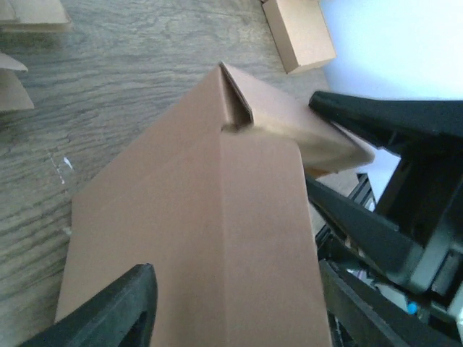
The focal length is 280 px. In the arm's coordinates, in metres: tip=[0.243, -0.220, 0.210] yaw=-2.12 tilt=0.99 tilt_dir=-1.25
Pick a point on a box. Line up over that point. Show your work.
Box: pixel (203, 200)
Spot straight below the gripper: (236, 279)
Gap right in the image ≈ -0.010 m
Gap up in the image ≈ 0.026 m
Image right, in the arm's axes = (cos(yaw), sin(yaw)) = (cos(-2.12), sin(-2.12)) = (-0.522, -0.853)
Image up, in the arm's axes = (-sin(yaw), cos(yaw)) = (0.853, -0.522)
Move = gap right * image right + gap up * image up = -0.010 * (-0.522, -0.853) + 0.026 * (0.853, -0.522) = (0.027, -0.005) m
Goal = tip + move = (0.243, -0.220) + (0.027, -0.005) = (0.270, -0.225) m
Length of the move = sqrt(0.027^2 + (-0.005)^2) = 0.027 m
Lined up before moving (within 0.02 m)? 0.027 >= 0.02, so no
